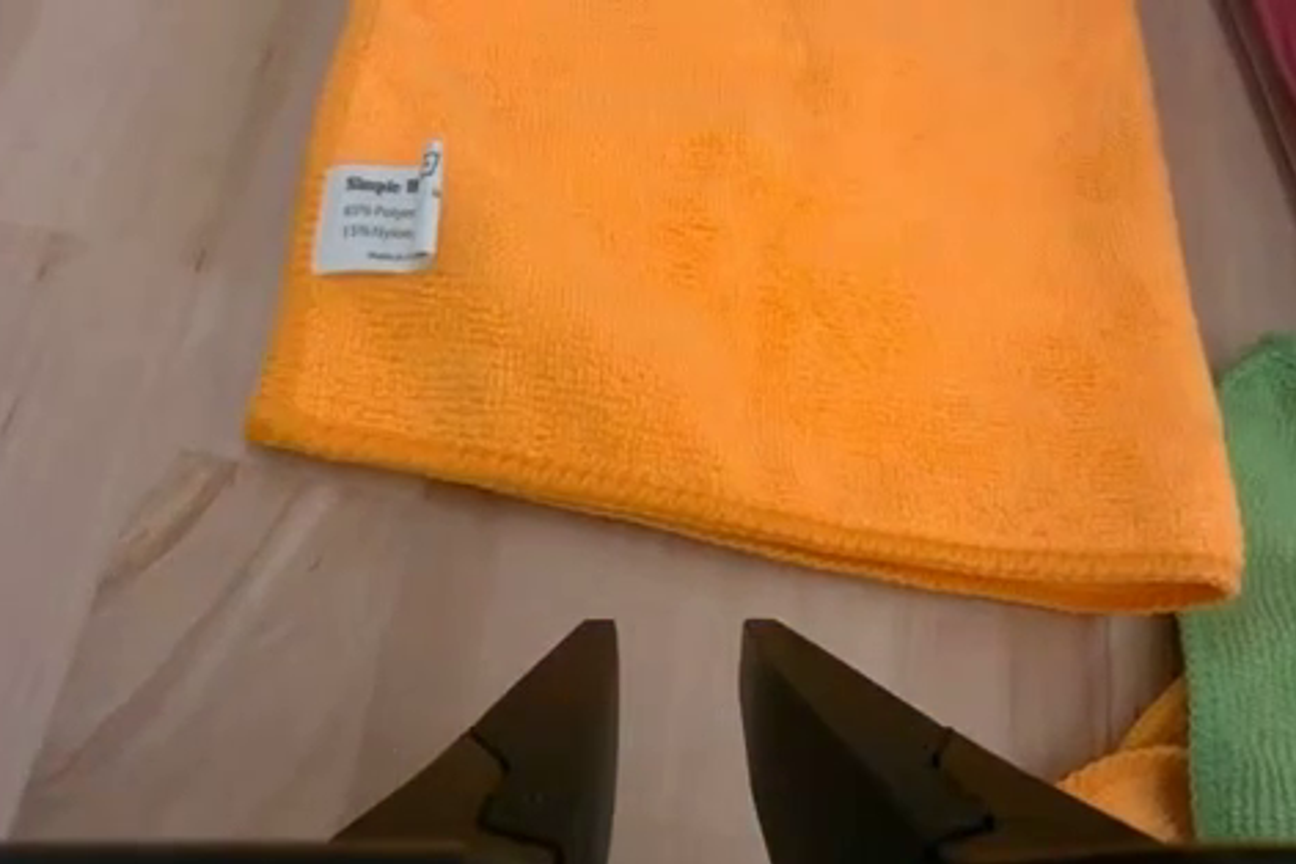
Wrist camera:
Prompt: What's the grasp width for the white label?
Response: Roughly 0.8 inches.

